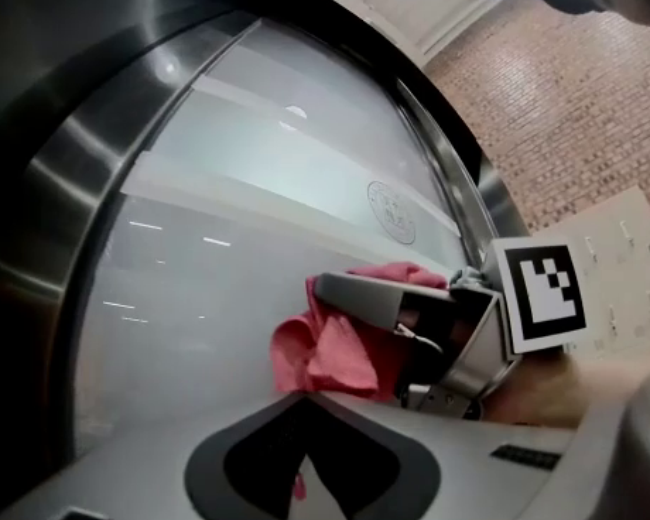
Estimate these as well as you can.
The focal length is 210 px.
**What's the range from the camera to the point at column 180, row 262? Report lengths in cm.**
It's roughly 14.3 cm from the lens.

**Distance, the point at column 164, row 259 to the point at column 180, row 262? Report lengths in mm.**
approx 12 mm

